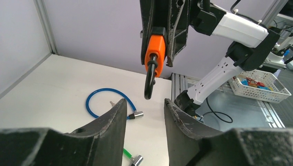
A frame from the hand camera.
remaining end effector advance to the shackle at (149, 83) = 0.7 centimeters.
